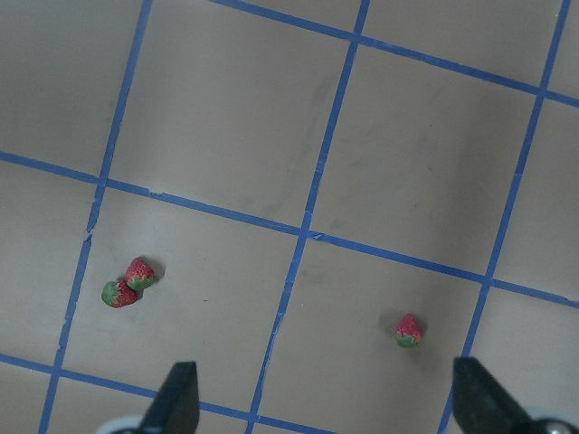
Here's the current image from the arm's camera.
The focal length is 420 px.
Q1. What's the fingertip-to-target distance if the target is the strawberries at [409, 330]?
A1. 366 millimetres

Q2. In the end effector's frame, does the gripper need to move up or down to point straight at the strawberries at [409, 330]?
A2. down

